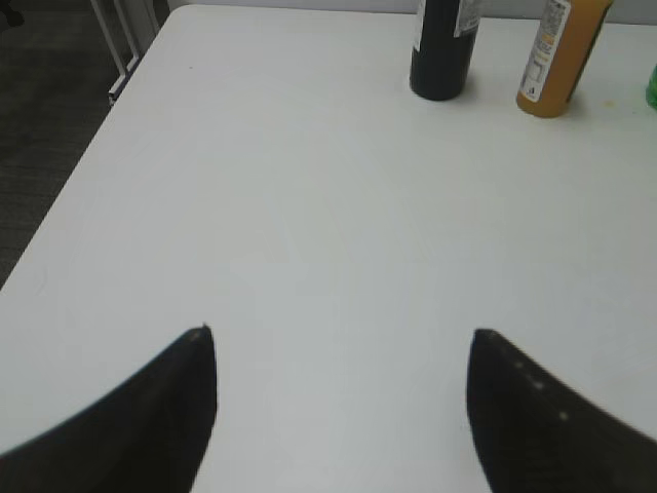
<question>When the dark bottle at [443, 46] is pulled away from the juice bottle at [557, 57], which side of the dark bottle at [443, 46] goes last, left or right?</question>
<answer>right</answer>
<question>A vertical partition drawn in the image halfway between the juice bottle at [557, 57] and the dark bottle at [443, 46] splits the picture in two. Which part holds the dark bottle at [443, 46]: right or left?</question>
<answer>left</answer>
